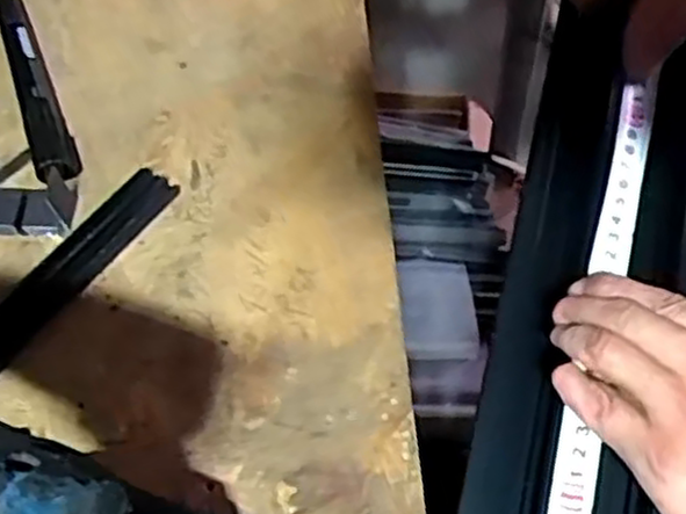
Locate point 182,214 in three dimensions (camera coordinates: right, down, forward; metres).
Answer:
(-0.087, -0.023, 0.470)

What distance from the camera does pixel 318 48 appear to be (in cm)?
51.9

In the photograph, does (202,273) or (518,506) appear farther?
(202,273)

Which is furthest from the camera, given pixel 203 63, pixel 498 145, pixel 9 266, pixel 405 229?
pixel 498 145

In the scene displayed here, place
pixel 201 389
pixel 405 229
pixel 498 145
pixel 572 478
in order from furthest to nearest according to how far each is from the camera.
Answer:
pixel 498 145, pixel 405 229, pixel 201 389, pixel 572 478

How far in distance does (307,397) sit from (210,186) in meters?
0.136

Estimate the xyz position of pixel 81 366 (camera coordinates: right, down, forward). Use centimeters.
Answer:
(-13.1, 5.5, 43.1)

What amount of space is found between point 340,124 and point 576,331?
0.623 feet

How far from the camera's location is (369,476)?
39.6 cm

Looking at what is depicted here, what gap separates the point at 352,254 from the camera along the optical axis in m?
0.452

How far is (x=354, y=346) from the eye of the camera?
1.395 ft

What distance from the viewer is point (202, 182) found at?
480 mm

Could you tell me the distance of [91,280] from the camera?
45.5cm

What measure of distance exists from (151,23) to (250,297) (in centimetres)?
19.8

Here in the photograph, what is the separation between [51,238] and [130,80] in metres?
0.110

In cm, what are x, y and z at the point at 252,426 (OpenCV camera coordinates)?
(-4.4, 8.2, 41.2)

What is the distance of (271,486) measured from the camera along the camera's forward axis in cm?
39.6

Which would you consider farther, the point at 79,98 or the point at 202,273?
the point at 79,98

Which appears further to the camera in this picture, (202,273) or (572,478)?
(202,273)

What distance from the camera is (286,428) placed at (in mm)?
409

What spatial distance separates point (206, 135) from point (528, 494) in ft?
0.864

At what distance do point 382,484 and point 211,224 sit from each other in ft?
0.551

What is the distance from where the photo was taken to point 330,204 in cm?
46.4
